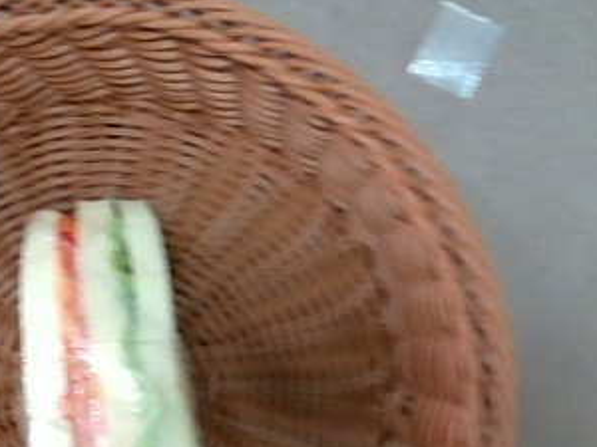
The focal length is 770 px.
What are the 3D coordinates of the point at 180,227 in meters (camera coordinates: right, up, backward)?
(-0.047, -0.002, -0.302)

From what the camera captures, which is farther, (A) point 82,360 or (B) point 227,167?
(B) point 227,167

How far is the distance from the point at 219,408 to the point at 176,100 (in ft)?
0.409

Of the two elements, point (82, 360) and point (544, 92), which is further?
point (544, 92)

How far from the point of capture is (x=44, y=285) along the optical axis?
0.262m

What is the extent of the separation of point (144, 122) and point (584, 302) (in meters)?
0.188

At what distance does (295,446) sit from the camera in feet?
1.020

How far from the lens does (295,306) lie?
0.998 ft

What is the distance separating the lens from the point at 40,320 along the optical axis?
0.834 feet

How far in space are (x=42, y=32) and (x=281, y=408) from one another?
6.64 inches

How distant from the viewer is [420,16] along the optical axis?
31.0 cm

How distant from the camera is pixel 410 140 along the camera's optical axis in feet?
0.834

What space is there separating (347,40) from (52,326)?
0.158 m

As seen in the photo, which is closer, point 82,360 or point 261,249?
point 82,360

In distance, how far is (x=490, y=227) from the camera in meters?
0.314

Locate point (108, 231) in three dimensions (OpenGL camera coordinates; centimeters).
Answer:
(-7.0, -0.3, -27.8)

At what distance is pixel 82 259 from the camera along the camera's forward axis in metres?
0.269

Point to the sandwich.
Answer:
[112,424]
